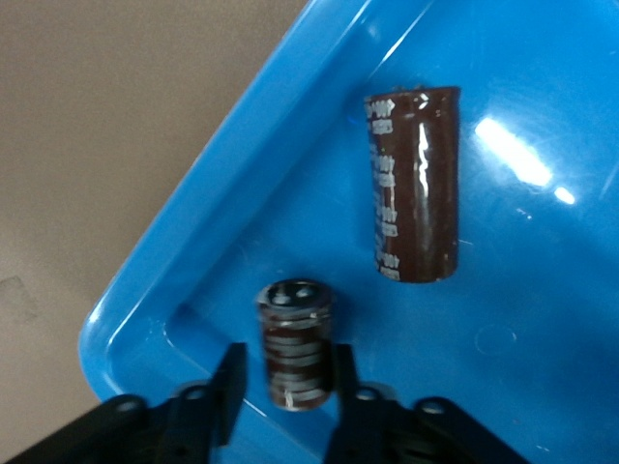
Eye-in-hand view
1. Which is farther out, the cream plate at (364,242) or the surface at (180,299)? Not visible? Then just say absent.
absent
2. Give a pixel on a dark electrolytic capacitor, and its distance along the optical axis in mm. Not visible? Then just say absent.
(295,356), 132 mm
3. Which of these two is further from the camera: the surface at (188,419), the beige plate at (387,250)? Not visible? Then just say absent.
absent
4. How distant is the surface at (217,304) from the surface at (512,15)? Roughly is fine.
About 156 mm, straight-line.
